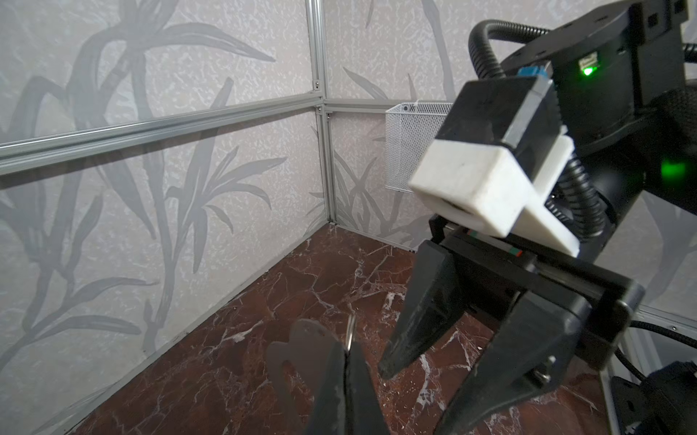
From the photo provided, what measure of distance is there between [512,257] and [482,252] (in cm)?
1.4

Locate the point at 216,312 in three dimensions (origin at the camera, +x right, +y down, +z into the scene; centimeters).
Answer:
(-30.4, 20.9, 56.9)

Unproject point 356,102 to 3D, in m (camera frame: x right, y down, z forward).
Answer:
(0.026, -0.299, 0.684)

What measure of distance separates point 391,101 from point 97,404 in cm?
83.2

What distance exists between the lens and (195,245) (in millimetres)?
544

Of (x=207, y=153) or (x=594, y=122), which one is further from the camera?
(x=207, y=153)

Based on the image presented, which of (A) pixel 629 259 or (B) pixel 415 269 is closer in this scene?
(B) pixel 415 269

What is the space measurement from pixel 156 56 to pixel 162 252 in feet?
1.100

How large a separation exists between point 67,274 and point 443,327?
55.4 centimetres

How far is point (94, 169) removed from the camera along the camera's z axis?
0.383m

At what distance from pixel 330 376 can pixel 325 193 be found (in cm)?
82.8

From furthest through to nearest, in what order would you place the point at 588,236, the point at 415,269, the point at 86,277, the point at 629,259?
the point at 629,259
the point at 86,277
the point at 415,269
the point at 588,236

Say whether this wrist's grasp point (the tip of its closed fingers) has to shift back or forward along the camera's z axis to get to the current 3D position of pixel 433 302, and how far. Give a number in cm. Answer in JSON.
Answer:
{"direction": "forward", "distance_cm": 5.3}

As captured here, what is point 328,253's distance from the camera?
0.735 meters

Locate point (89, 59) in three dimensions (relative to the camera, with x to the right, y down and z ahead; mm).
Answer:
(-374, -213, 354)

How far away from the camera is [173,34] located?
0.428 meters

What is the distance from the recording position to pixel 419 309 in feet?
0.464

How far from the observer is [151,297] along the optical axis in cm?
49.2

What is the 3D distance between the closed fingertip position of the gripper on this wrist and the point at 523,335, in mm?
80

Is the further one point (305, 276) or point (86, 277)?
point (305, 276)

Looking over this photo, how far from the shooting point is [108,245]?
0.420m

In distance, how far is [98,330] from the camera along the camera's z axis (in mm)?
433

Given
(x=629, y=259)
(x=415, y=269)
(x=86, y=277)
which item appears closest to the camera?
(x=415, y=269)

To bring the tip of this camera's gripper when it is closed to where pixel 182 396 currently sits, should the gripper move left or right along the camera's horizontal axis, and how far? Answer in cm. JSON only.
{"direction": "left", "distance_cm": 28.8}

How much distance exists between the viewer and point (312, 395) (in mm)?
419

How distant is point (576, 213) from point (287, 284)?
1.992ft

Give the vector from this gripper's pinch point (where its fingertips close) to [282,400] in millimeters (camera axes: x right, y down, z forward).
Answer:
(-108, 240, 320)
